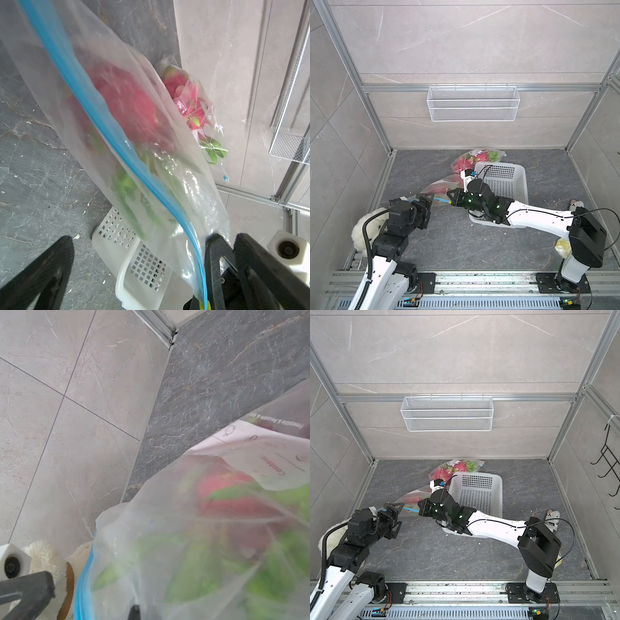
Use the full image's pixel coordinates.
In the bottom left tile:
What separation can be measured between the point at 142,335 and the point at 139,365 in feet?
0.235

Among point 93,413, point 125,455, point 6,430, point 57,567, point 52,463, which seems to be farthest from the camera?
point 125,455

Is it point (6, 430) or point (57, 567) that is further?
point (6, 430)

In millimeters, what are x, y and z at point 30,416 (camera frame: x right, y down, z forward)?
(-255, -91, 479)

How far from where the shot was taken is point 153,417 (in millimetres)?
546

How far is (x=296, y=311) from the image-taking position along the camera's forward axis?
0.353 metres

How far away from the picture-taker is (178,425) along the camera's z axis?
1.524ft

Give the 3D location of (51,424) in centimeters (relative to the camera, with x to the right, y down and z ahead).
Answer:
(-22.3, -8.0, 50.3)

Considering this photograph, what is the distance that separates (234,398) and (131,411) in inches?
11.91

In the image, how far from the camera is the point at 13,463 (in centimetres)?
46.4

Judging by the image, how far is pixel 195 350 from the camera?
1.670ft

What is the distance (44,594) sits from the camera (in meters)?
0.114

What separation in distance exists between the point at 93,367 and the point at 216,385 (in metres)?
0.293

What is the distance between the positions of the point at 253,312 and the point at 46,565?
49.3 cm

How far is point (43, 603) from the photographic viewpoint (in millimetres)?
113

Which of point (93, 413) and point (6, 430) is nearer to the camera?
point (6, 430)

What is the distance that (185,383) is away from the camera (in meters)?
0.496

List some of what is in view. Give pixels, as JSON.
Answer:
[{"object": "clear zip-top bag", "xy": [297, 555]}]
